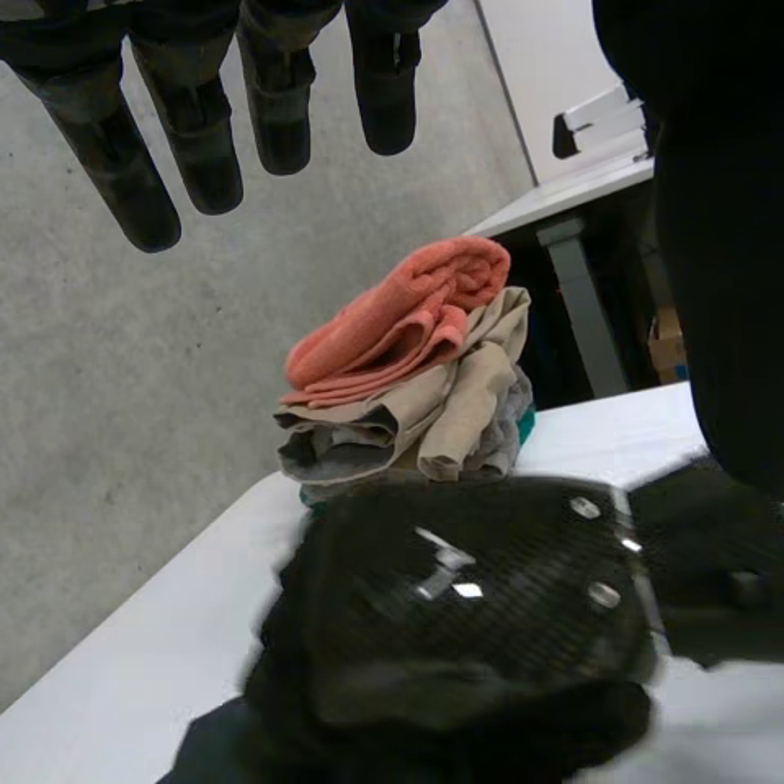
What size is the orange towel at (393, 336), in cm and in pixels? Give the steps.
Actual size ≈ 23.1 cm
Edges: (307, 404), (504, 249)
Apparent size = √((504 − 307)² + (404 − 249)²) = 251 px
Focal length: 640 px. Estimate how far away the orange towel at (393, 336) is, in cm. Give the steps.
Distance = focal length × actual size ÷ apparent size = 640 × 23.1 ÷ 251 = 58.9 cm
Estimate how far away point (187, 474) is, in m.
0.825
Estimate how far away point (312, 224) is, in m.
1.190
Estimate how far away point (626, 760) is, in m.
0.299
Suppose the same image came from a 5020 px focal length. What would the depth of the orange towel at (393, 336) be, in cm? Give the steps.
Distance = focal length × actual size ÷ apparent size = 5020 × 23.1 ÷ 251 = 462.0 cm
